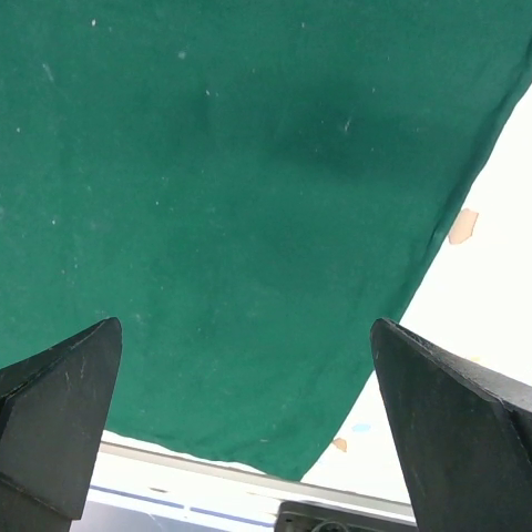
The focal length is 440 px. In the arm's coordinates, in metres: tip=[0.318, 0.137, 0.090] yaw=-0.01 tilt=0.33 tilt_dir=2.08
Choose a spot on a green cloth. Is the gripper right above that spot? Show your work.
Green cloth: pixel (238, 176)
Going straight down, the gripper lands at: (272, 223)
Gap right in the picture: about -0.016 m
Gap up in the picture: about 0.024 m
Picture right, in the arm's axes = (cos(yaw), sin(yaw)) = (cos(-0.01), sin(-0.01)) = (1.000, -0.010)
Picture up, in the arm's axes = (-sin(yaw), cos(yaw)) = (0.010, 1.000)
Move = gap right * picture right + gap up * picture up = -0.016 * (1.000, -0.010) + 0.024 * (0.010, 1.000) = (-0.016, 0.024) m
Goal = tip + move = (0.318, 0.137) + (-0.016, 0.024) = (0.302, 0.161) m
Length of the move = sqrt((-0.016)^2 + 0.024^2) = 0.029 m
Lined up (within 0.02 m)? 0.029 >= 0.02, so no
